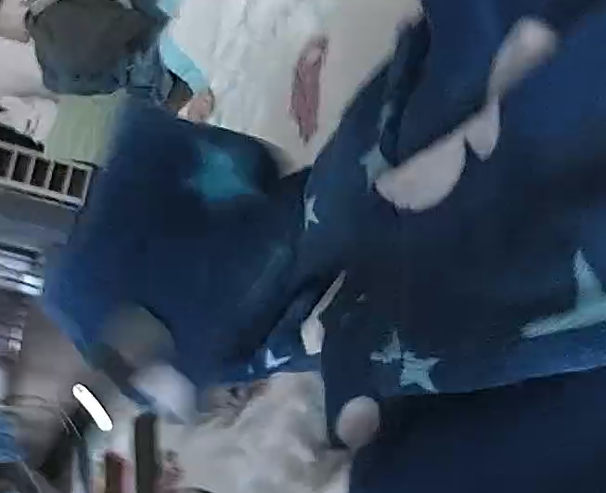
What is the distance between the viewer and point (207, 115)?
833mm

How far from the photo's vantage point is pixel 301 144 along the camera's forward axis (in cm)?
54.4

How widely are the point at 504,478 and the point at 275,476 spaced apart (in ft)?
0.753

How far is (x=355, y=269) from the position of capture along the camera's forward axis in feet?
0.992

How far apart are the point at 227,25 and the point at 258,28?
13.0cm

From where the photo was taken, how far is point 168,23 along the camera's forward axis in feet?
3.279

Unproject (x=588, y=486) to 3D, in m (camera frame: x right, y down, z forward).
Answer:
(0.093, 0.068, 0.152)

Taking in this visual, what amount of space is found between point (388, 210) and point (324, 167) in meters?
0.090

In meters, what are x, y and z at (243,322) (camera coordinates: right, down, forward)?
(-0.020, 0.026, 0.195)

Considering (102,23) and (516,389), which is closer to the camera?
(516,389)

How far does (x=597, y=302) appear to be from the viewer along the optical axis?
0.159 m

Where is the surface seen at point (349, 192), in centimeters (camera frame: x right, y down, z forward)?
(2.7, -3.1, 32.5)

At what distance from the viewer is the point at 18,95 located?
8.968 ft

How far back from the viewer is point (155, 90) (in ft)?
3.516

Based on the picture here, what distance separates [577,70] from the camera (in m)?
0.203

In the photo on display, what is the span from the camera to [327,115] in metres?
0.485

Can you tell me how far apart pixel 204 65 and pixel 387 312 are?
0.726 meters

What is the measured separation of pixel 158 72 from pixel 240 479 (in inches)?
31.52

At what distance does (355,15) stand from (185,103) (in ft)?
1.707

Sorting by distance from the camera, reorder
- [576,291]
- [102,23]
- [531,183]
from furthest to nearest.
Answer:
[102,23]
[531,183]
[576,291]

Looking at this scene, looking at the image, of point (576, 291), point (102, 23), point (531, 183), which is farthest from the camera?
point (102, 23)

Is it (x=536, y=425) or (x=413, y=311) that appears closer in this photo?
(x=536, y=425)

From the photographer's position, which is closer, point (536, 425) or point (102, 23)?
point (536, 425)
